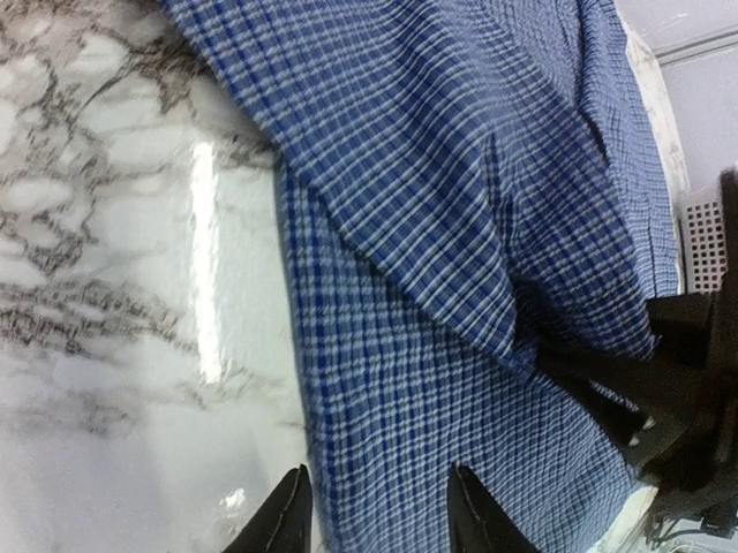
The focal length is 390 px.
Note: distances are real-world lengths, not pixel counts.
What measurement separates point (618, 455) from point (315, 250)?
28.0cm

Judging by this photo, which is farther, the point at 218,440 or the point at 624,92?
the point at 624,92

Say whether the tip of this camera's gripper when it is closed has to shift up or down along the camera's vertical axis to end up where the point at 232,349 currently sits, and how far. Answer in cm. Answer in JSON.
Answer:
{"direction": "up", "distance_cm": 3.3}

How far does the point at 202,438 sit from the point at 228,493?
2.2 centimetres

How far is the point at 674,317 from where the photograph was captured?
13.5cm

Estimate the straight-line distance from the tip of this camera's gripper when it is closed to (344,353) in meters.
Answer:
0.049

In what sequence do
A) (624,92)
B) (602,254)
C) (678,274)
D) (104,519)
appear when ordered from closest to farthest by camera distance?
(104,519)
(602,254)
(624,92)
(678,274)

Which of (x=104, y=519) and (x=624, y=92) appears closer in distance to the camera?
(x=104, y=519)

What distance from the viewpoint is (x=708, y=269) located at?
0.380 m

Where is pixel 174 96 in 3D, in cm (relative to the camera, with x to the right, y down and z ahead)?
(-6.6, -6.2, 10.6)

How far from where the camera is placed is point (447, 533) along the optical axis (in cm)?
16.0

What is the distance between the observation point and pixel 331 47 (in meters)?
0.122

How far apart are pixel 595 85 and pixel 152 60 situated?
295mm

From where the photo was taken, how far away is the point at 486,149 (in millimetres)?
135

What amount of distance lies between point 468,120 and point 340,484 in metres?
0.139

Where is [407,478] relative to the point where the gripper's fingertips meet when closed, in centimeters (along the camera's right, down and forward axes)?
(1.2, 2.7, 5.3)

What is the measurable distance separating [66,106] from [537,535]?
321 mm

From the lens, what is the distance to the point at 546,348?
16.8 cm

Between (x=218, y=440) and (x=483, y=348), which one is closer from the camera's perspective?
(x=218, y=440)

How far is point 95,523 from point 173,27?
169 mm

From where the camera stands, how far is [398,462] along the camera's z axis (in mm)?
144

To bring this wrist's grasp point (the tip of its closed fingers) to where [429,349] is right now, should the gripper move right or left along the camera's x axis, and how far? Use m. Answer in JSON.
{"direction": "right", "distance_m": 0.021}

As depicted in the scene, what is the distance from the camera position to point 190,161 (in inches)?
4.33

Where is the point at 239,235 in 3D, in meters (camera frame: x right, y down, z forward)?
(-0.044, -0.016, 0.118)

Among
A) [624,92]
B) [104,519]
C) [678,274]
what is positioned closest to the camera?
[104,519]

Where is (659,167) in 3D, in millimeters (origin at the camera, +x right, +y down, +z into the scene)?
(305, -126, 331)

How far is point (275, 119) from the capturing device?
0.363 feet
